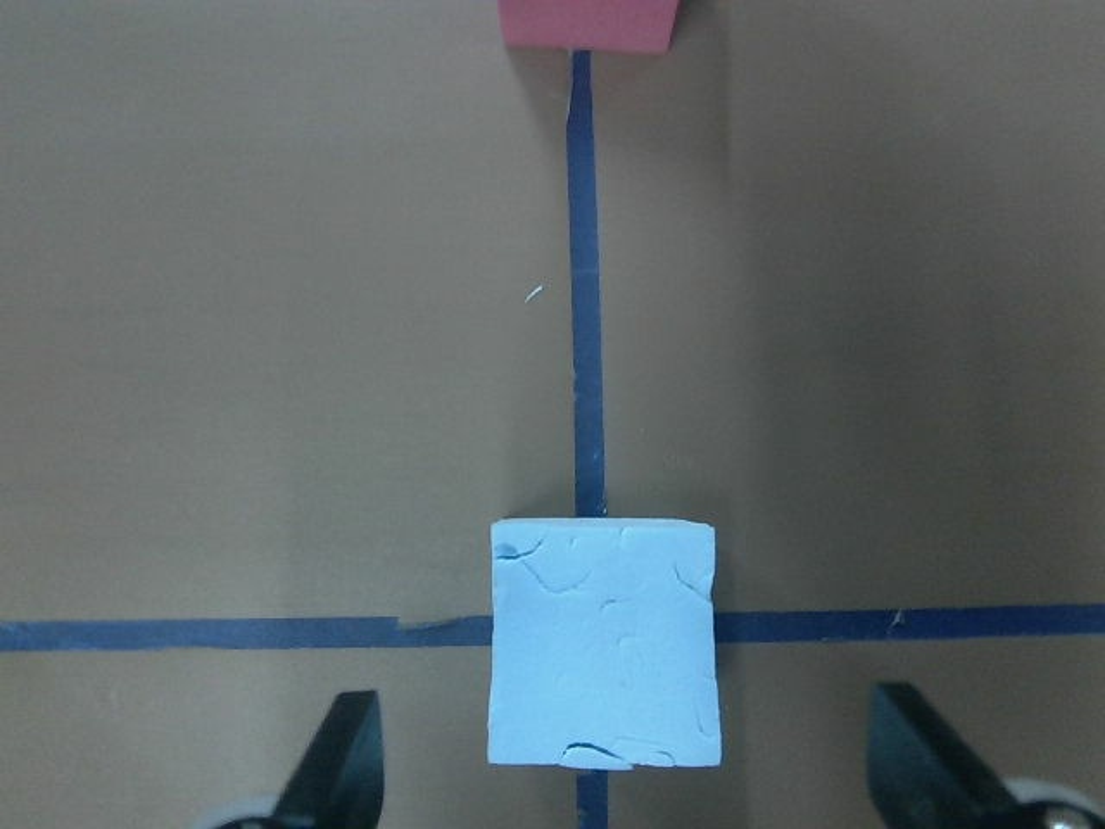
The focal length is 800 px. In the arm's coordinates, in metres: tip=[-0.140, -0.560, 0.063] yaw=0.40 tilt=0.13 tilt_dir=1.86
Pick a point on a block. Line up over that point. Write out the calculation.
Block: pixel (605, 677)
Spot straight below the gripper: (602, 642)
Offset right in the image ~ 0.001 m
Offset up in the image ~ -0.009 m
Image right, in the arm's axes = (cos(yaw), sin(yaw)) = (cos(0.40), sin(0.40)) = (0.921, 0.389)
Image up, in the arm's axes = (-sin(yaw), cos(yaw)) = (-0.389, 0.921)
Move = offset right * image right + offset up * image up = 0.001 * (0.921, 0.389) + (-0.009) * (-0.389, 0.921) = (0.004, -0.008) m
New position = tip + move = (-0.140, -0.560) + (0.004, -0.008) = (-0.136, -0.568) m
Length of the move = sqrt(0.004**2 + (-0.008)**2) = 0.009 m
Lined up already (within 0.02 m)? 0.009 < 0.02, so yes
